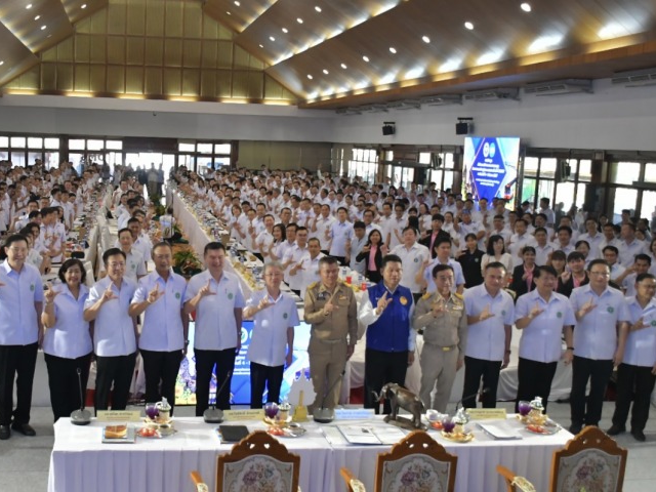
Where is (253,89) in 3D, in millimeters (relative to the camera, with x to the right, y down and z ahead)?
(-3420, -7194, 38386)

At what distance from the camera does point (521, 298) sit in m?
7.34

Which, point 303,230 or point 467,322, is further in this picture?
point 303,230

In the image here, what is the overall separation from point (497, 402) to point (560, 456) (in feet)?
12.3

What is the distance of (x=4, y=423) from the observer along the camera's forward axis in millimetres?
6902

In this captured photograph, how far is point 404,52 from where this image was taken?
852 inches

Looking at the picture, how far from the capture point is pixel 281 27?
27960 mm

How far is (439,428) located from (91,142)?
36077mm

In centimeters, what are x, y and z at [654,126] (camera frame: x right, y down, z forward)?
(585, -214, 1499)

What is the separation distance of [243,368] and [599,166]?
452 inches

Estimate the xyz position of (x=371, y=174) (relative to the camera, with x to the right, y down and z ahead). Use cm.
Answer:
(177, -289, 3392)

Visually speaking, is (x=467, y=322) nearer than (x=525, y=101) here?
Yes

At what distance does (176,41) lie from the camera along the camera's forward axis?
37.5 metres

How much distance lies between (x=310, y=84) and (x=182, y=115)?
7117 millimetres

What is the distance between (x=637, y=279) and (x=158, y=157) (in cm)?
3420

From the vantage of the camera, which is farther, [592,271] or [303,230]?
[303,230]

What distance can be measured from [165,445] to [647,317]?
455cm

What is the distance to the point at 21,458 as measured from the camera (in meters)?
6.52

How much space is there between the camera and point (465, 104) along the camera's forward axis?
23.3m

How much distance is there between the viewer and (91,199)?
22.8m

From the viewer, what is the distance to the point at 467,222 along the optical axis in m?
15.1

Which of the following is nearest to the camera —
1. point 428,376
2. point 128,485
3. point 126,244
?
point 128,485

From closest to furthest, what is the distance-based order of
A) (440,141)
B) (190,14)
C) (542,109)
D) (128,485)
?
1. (128,485)
2. (542,109)
3. (440,141)
4. (190,14)
